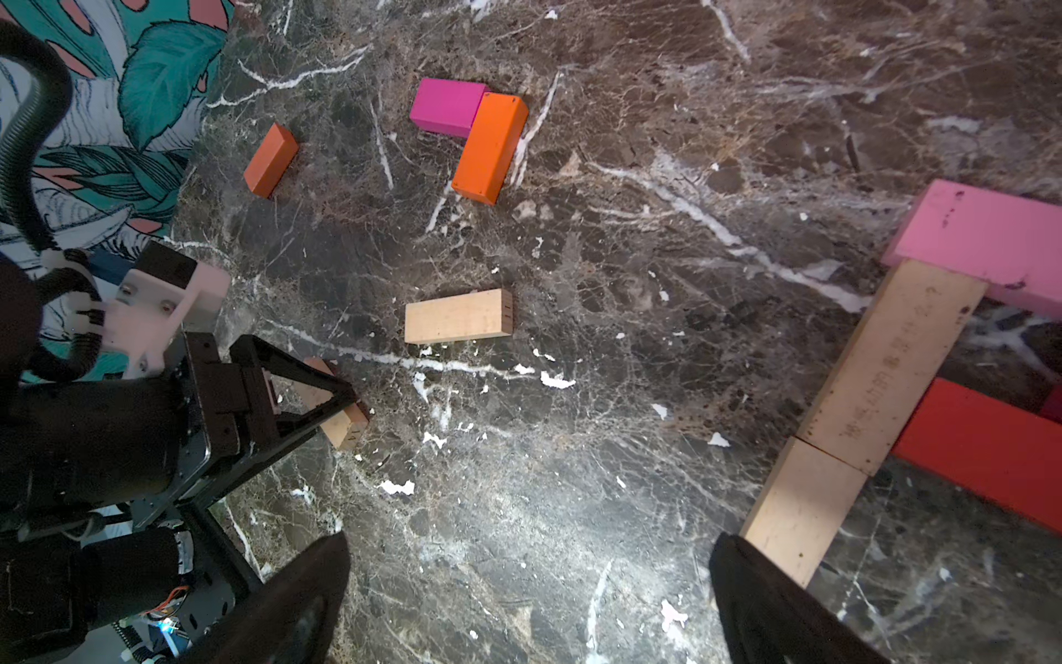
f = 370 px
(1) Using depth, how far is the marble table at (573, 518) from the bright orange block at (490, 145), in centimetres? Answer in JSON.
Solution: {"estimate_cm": 21.2}
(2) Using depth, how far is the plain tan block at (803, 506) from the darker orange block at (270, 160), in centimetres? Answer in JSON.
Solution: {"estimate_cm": 46.1}
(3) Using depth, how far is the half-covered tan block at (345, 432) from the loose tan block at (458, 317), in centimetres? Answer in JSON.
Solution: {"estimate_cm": 11.9}
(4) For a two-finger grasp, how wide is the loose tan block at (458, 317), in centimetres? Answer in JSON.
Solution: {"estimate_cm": 2.7}
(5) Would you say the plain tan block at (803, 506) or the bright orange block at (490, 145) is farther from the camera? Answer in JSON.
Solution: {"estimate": "bright orange block"}
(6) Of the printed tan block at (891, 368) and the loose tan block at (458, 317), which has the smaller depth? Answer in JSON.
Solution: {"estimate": "printed tan block"}
